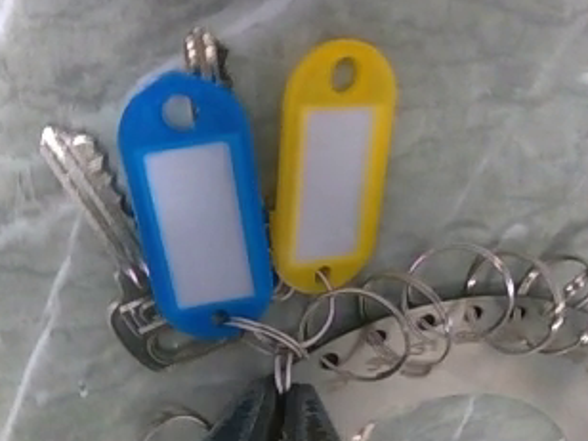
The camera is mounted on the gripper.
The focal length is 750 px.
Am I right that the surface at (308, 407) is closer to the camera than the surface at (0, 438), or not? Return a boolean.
True
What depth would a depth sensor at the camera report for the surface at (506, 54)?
5.7 inches.
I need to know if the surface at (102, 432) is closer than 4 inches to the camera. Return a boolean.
False
